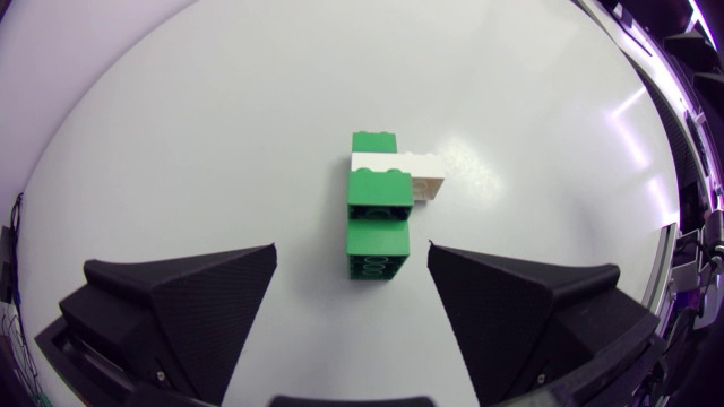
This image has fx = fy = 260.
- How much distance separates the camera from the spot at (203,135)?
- The spot at (203,135) sits 8.8 in from the camera.
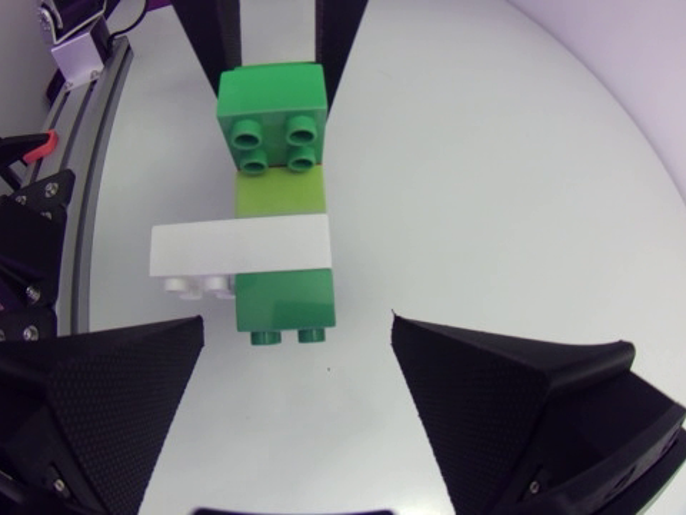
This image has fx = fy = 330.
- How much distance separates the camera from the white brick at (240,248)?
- The white brick at (240,248) sits 4.0 in from the camera.
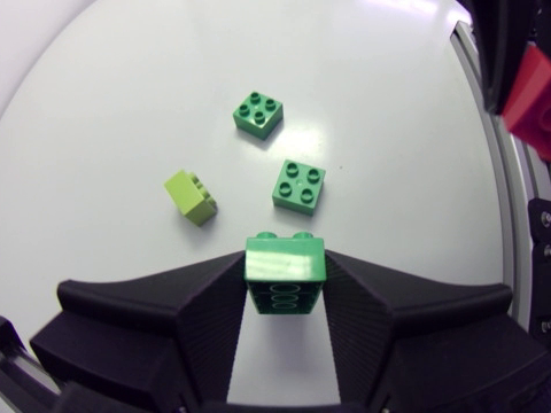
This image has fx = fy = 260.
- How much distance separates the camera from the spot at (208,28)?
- The spot at (208,28) sits 11.2 in from the camera.
